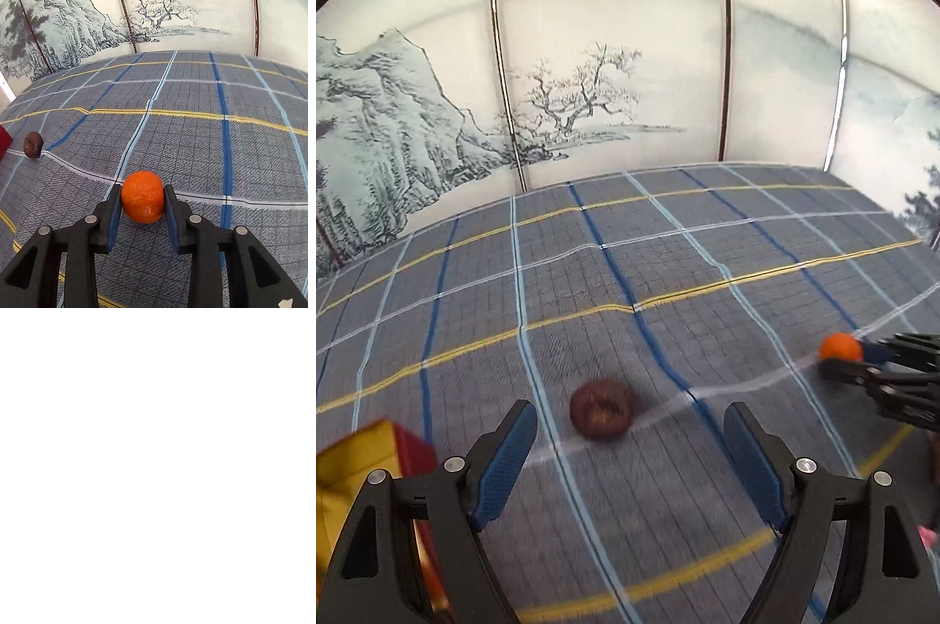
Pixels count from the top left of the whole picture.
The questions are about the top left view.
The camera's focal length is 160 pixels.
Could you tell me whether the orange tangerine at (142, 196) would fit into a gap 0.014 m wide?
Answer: no
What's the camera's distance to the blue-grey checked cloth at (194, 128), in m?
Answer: 0.18 m
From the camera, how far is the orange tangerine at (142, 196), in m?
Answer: 0.10 m
